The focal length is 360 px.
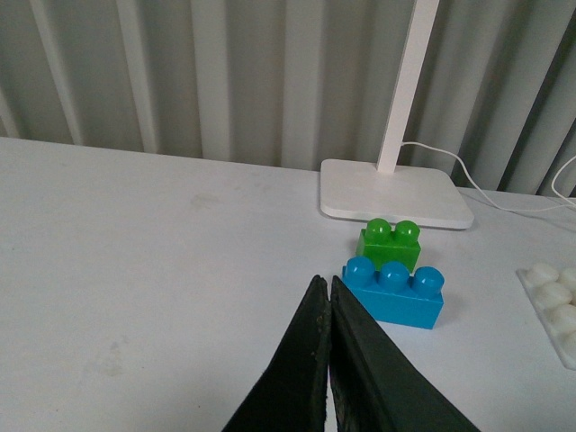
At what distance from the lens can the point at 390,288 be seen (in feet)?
1.087

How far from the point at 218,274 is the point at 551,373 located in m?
0.333

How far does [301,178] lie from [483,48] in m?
0.333

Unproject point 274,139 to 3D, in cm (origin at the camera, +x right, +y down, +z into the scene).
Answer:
(-2.5, -15.5, 67.9)

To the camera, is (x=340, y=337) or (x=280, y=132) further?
(x=280, y=132)

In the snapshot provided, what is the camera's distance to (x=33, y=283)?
374mm

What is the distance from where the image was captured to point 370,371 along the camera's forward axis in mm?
65

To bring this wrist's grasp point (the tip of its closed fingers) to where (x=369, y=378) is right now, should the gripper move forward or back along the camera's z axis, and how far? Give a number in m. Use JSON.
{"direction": "back", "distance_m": 0.038}

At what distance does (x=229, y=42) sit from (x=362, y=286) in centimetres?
46.3

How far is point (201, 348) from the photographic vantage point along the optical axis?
1.046 ft

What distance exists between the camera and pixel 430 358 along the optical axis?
0.322m

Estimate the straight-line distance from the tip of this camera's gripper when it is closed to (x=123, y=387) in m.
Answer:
0.257

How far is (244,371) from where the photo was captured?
0.303 m

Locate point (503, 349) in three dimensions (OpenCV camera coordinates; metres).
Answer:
(0.204, 0.121, 0.337)

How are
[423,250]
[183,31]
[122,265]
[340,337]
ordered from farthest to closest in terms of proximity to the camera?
[183,31], [423,250], [122,265], [340,337]

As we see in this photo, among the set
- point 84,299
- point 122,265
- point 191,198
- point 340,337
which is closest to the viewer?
point 340,337

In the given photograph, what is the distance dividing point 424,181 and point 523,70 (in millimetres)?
211

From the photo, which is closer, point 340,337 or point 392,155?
point 340,337

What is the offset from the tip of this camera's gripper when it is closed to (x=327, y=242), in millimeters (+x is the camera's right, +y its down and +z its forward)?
(41, 9, 360)

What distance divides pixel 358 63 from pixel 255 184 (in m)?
0.265

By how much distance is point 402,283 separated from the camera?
1.078 feet

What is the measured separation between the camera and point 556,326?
1.142 feet

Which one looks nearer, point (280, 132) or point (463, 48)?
point (463, 48)

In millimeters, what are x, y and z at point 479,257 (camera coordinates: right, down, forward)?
(243, 46, 453)

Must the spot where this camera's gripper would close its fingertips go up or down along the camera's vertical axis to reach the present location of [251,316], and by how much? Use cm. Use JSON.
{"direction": "down", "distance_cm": 7.5}

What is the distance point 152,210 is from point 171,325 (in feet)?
0.710

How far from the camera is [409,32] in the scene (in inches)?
18.51
